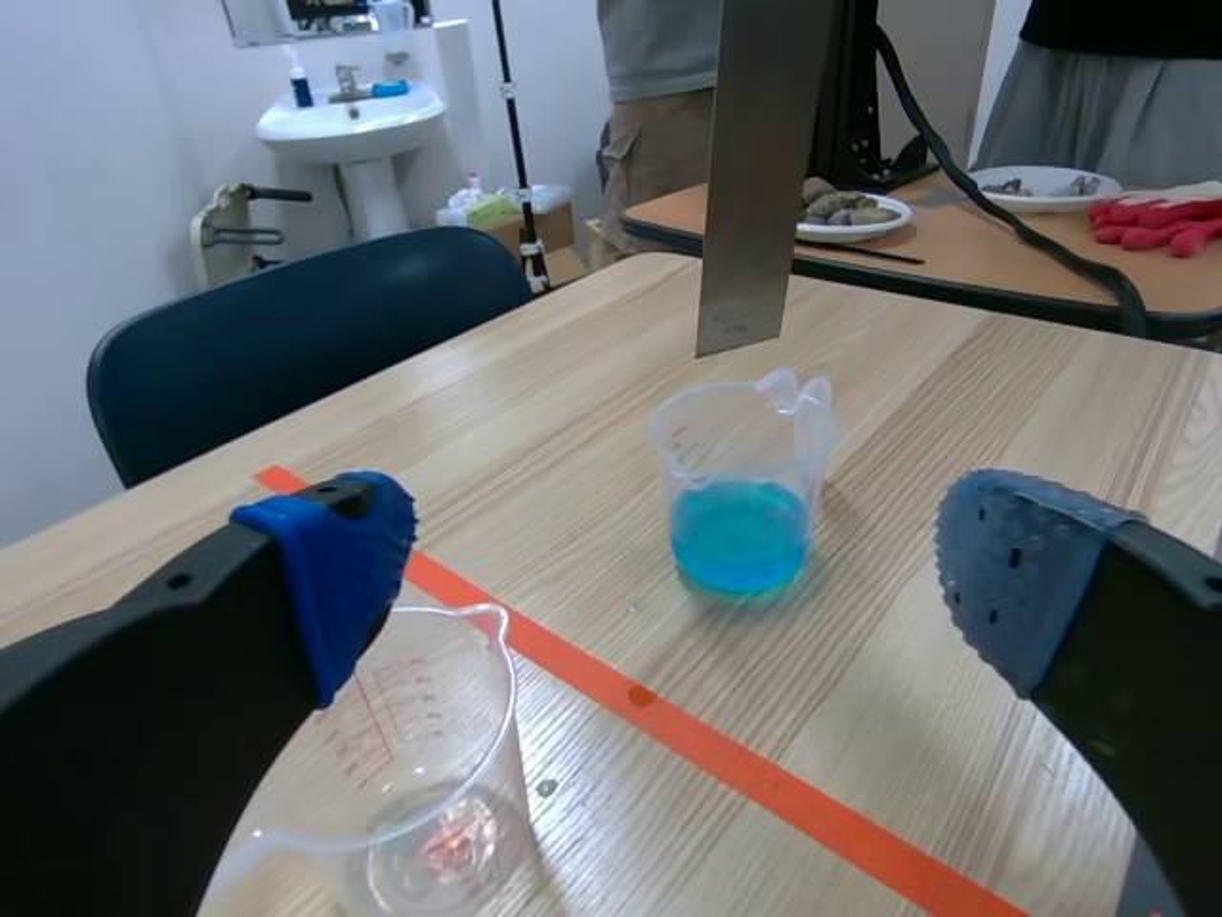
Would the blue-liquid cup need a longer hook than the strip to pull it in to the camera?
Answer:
Yes.
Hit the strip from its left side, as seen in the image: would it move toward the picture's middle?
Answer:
No.
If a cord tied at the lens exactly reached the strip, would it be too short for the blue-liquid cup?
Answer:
Yes.
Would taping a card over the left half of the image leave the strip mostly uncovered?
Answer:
Yes.
